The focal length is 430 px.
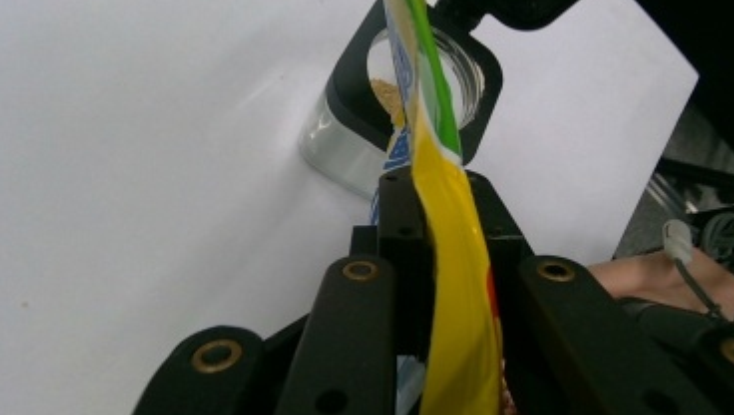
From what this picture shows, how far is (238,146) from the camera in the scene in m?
0.243

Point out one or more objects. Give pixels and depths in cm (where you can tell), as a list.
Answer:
- yellow bag [441,288]
- jar [342,148]: 25.7 cm

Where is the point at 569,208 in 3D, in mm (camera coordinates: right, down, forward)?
(151, 1, 316)

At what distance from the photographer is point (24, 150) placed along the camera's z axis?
21.0 centimetres

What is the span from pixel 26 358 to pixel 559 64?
38.3 centimetres

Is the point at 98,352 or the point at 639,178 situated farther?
the point at 639,178

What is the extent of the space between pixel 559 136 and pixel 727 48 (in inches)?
45.17

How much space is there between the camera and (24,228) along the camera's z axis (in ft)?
0.667

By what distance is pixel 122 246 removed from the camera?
0.705ft

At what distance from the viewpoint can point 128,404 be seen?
0.203 m

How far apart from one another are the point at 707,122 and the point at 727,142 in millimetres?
99

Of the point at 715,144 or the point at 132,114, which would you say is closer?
the point at 132,114

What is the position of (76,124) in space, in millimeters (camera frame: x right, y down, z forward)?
(-143, -41, 219)

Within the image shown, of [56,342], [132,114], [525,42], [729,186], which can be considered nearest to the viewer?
[56,342]

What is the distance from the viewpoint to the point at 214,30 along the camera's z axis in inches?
9.92

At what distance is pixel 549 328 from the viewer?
0.063 meters

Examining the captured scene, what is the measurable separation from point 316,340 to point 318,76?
0.757 ft

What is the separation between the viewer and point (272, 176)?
0.809ft
